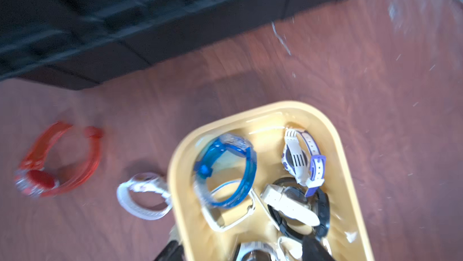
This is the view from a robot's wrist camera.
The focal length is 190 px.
If the purple-and-white watch at column 306, row 170 were packed so it is in the same image column as the red watch at column 37, row 183, would that mean pushing it right? Return JSON. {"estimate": "no"}
Which side of the photo, bottom or top, should a crop start from so that the blue watch at column 230, row 142 disappears before the red watch at column 37, row 183? Return JSON. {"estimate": "top"}
Could the gripper sweep through the whole right half of the photo and hit the red watch at column 37, row 183? Return JSON. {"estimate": "no"}
If the blue watch at column 230, row 142 and the purple-and-white watch at column 306, row 170 swapped places, would the blue watch at column 230, row 142 end up farther left in the picture? Return JSON. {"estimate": "no"}
